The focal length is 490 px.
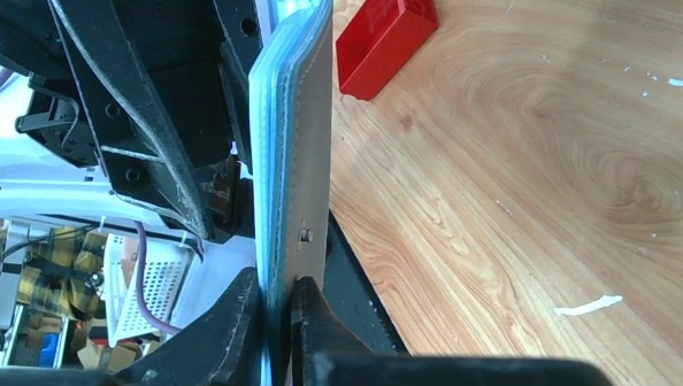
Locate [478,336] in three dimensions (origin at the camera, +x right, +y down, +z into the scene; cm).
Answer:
(7.9, 8.3, 28.8)

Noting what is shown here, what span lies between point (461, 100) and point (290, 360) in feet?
0.891

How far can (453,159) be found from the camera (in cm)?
34.7

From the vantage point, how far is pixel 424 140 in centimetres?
37.9

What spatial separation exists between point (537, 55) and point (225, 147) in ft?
0.634

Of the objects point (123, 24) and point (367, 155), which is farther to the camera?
point (367, 155)

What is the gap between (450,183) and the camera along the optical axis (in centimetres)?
34.4

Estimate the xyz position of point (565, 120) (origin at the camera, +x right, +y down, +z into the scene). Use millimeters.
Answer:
(119, -39, 276)

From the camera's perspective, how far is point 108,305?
3.327 ft

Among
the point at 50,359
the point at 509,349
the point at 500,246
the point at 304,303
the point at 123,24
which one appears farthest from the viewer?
the point at 50,359

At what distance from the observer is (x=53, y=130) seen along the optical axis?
1.069ft

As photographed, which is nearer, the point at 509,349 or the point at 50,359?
the point at 509,349

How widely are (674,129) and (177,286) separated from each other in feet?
2.837

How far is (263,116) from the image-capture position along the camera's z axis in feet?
0.314

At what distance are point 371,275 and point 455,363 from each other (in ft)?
1.201

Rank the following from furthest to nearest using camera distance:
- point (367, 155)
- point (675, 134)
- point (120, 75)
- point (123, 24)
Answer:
1. point (367, 155)
2. point (675, 134)
3. point (123, 24)
4. point (120, 75)

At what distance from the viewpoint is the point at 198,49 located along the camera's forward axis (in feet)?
0.710

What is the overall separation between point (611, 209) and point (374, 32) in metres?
0.272

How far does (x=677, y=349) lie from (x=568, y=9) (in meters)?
0.189

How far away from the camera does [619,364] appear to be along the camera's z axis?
0.721 ft

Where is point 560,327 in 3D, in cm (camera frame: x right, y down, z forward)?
(10.7, 6.7, 24.8)

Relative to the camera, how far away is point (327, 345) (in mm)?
89

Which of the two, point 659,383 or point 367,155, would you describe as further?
point 367,155
